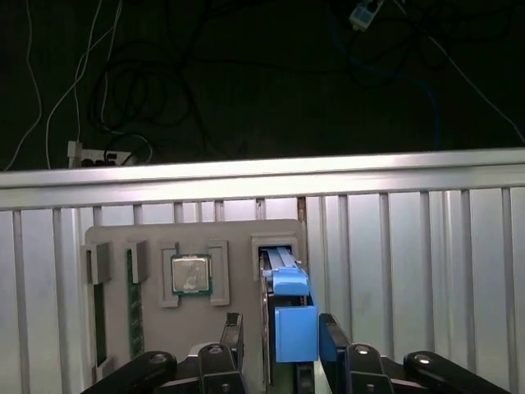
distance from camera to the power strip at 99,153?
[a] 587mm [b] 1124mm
[b] 1124mm

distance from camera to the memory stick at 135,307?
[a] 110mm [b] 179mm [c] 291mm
[c] 291mm

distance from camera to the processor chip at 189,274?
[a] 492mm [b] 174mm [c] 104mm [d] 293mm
[d] 293mm

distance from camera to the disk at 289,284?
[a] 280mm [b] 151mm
[b] 151mm

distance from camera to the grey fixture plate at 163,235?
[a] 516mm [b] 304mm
[b] 304mm

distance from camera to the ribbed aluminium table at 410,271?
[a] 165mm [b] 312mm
[b] 312mm

